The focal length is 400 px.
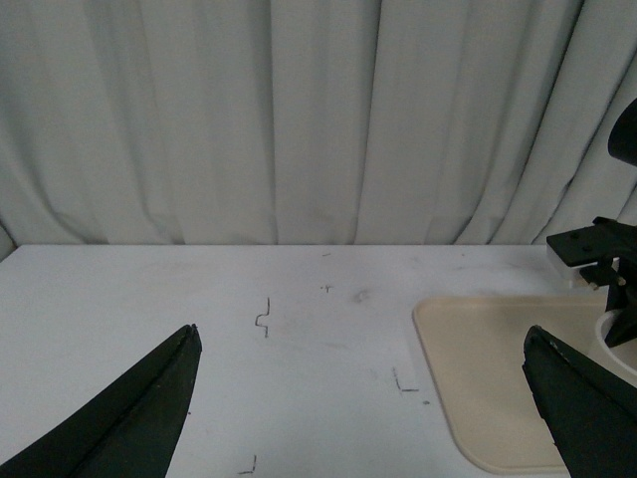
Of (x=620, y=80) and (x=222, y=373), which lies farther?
(x=620, y=80)

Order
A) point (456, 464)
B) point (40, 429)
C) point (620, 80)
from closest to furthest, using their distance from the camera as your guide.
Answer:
point (456, 464)
point (40, 429)
point (620, 80)

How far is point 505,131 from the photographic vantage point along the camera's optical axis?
51.5 cm

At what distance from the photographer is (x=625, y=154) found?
1.006 feet

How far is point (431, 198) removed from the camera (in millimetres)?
575

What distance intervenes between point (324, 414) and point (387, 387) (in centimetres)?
7.0

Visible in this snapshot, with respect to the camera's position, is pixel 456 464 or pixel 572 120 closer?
pixel 456 464

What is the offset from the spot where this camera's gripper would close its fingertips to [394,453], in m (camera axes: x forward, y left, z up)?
(0.235, -0.056, -0.157)

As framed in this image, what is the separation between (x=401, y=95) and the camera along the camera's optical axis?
1.563 feet

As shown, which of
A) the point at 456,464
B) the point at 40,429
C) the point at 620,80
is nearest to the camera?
the point at 456,464

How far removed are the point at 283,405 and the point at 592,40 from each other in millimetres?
526

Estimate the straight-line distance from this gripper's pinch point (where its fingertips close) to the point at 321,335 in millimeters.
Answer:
366

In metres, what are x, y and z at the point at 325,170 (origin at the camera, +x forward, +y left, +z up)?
(0.538, -0.011, 0.100)

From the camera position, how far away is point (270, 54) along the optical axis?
0.46 meters

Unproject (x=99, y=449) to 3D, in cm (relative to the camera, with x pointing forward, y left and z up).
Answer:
(6.2, 3.5, -3.2)

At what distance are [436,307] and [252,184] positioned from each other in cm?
29.4

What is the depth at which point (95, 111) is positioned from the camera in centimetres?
47.7

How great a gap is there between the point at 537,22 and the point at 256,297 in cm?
46.0

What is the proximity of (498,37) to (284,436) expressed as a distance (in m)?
0.48

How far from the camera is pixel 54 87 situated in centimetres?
46.1

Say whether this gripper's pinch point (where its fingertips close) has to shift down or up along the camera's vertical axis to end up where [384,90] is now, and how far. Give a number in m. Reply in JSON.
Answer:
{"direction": "up", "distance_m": 0.205}

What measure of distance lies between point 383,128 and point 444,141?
0.09m

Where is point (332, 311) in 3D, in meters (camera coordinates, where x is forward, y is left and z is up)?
(0.495, -0.018, -0.083)

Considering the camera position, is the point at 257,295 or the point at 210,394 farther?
the point at 257,295

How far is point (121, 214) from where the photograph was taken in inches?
22.66

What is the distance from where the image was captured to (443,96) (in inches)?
18.91

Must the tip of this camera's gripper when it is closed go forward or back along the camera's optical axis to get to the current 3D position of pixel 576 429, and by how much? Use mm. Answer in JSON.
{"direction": "back", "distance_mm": 19}
